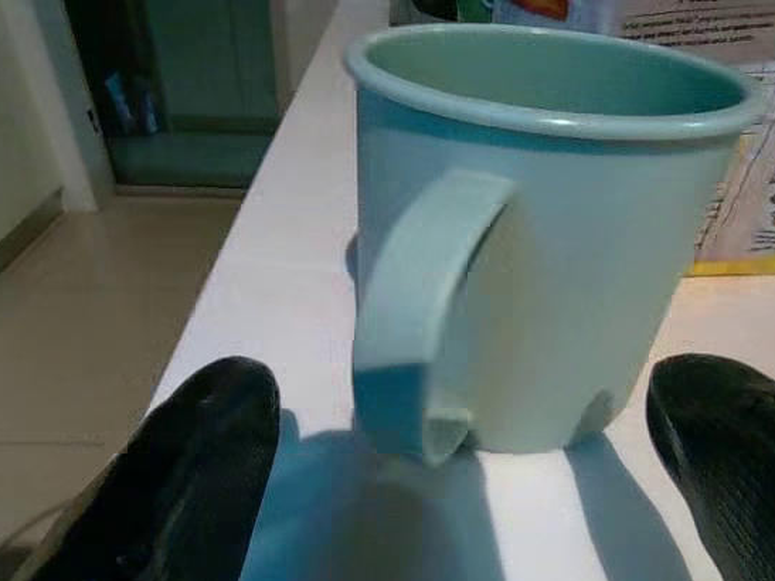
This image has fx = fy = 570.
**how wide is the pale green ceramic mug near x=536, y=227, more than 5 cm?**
Yes

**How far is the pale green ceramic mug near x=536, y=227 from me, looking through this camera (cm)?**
9.7 cm

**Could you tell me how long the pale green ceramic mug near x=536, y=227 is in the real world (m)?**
0.103 m

